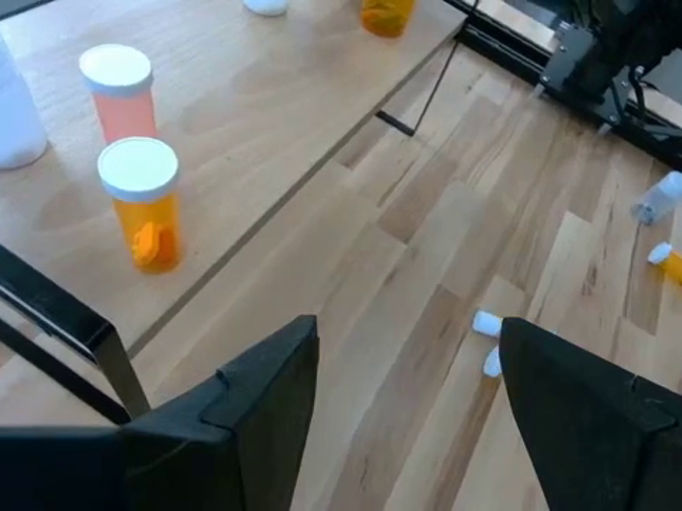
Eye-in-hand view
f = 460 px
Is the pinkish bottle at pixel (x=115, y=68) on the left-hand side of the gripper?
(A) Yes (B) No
A
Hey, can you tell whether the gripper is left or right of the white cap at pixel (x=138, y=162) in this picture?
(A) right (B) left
A
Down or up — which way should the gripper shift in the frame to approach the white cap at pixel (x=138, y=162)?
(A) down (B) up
B
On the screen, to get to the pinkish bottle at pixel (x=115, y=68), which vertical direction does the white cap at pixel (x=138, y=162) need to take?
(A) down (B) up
B
